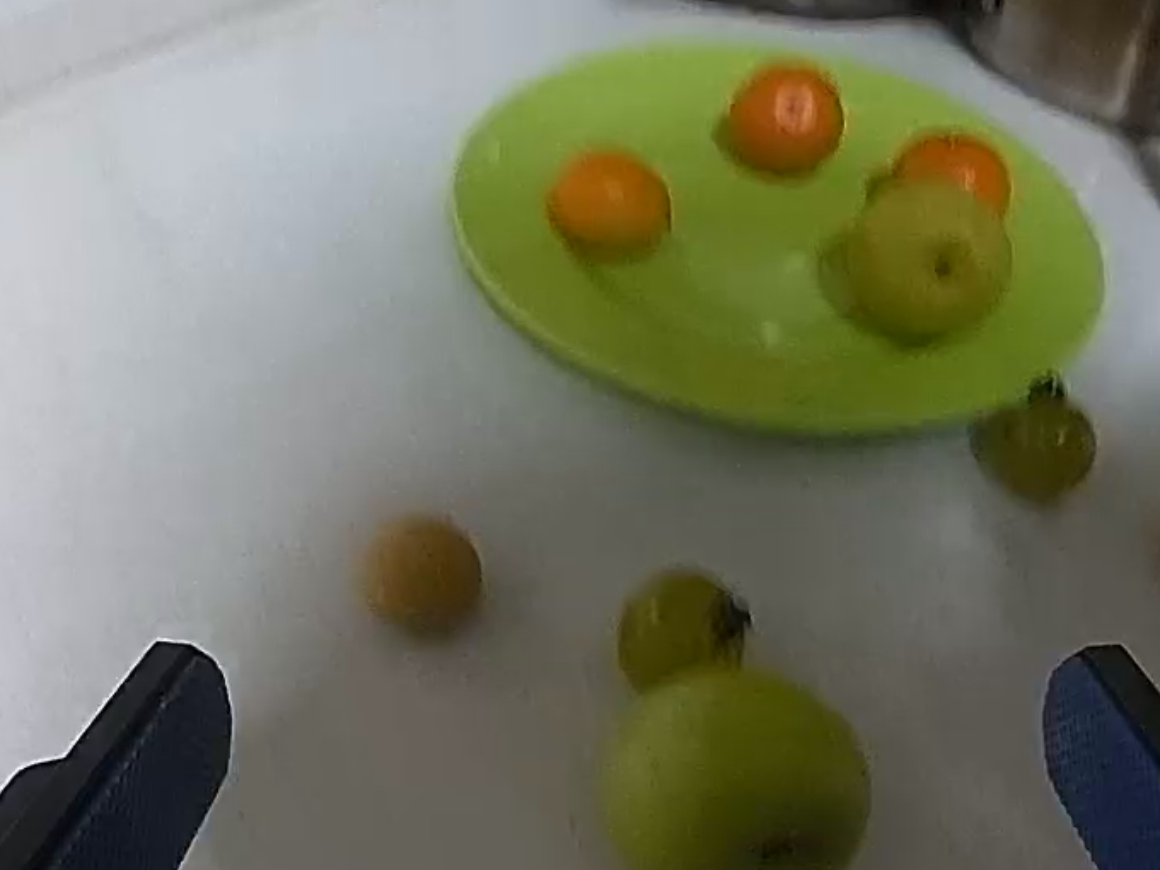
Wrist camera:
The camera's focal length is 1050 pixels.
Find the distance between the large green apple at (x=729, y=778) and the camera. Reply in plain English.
The depth of the large green apple at (x=729, y=778) is 17.1 cm.

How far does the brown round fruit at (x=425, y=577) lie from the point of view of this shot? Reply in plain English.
Along the camera's viewing axis, the brown round fruit at (x=425, y=577) is 22.6 cm out.

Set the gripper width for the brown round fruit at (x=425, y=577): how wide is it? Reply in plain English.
Width-wise, the brown round fruit at (x=425, y=577) comes in at 2.7 cm.

